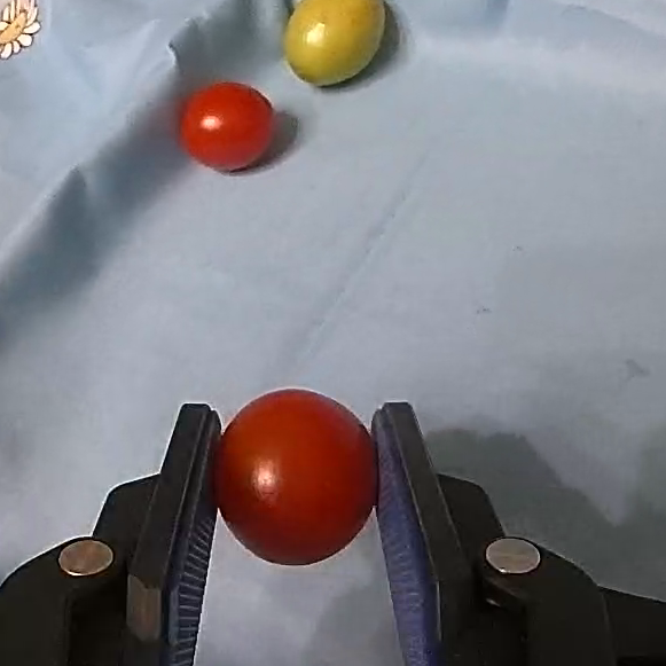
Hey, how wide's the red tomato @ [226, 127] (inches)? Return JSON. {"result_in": 1.3}
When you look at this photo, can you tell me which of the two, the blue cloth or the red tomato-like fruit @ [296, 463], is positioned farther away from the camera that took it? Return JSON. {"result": "blue cloth"}
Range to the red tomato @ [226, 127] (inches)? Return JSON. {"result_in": 9.2}
